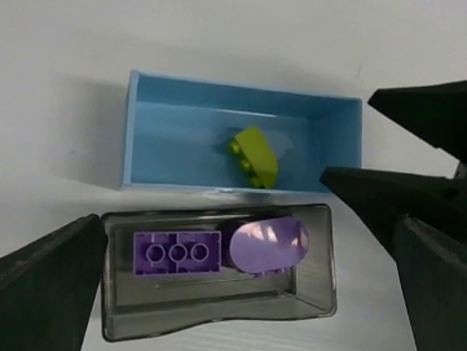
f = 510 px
If the screen darkens row by row starting at the bottom, which of the purple lego @ <166, 253> or the lime green lego @ <258, 162> goes dark first?

the purple lego

Seen from the camera, which direction should I sweep my arm to get from the purple lego @ <166, 253> over to the lime green lego @ <258, 162>: right or left?

right

To get the lime green lego @ <258, 162> sliding away from the purple lego @ <166, 253>, which side of it do I hit, right or left, camera view?

left

